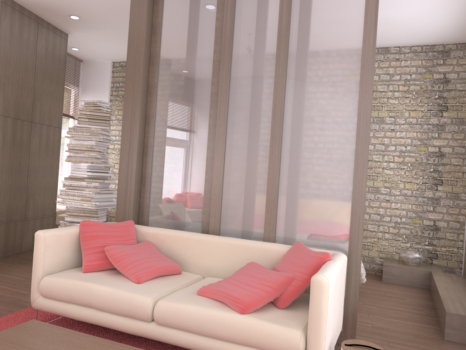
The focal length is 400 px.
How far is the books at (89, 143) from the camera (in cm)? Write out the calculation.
Edges: (69, 141), (110, 145)
True size: about 50.7 cm
Apparent size = sqrt((110 - 69)^2 + (145 - 141)^2) = 41 px
Depth = focal length * true size / apparent size = 400 * 50.7 / 41 = 494.6 cm
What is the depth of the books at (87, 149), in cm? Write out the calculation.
Edges: (67, 147), (106, 151)
True size: about 48.8 cm
Apparent size = sqrt((106 - 67)^2 + (151 - 147)^2) = 39 px
Depth = focal length * true size / apparent size = 400 * 48.8 / 39 = 500.5 cm
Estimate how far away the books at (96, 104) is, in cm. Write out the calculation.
Edges: (83, 103), (110, 104)
True size: about 33.6 cm
Apparent size = sqrt((110 - 83)^2 + (104 - 103)^2) = 27 px
Depth = focal length * true size / apparent size = 400 * 33.6 / 27 = 497.8 cm
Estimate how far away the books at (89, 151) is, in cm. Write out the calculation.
Edges: (67, 150), (105, 153)
True size: about 48.4 cm
Apparent size = sqrt((105 - 67)^2 + (153 - 150)^2) = 38 px
Depth = focal length * true size / apparent size = 400 * 48.4 / 38 = 509.5 cm
